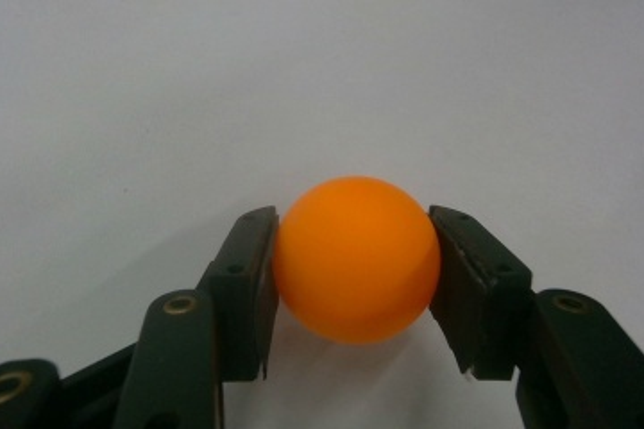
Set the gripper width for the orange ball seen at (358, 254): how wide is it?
Something like 3.2 centimetres.

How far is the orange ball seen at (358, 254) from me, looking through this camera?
About 6.7 centimetres from the camera.

